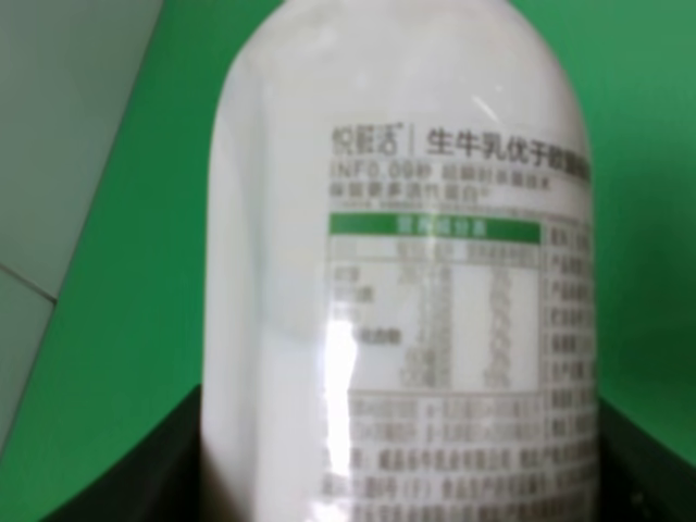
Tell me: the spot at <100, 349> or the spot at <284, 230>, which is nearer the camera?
spot at <284, 230>
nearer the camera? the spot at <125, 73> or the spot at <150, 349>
spot at <150, 349>
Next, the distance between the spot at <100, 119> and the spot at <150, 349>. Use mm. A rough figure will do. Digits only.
191
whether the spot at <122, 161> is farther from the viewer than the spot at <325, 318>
Yes
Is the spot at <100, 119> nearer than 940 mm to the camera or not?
Yes
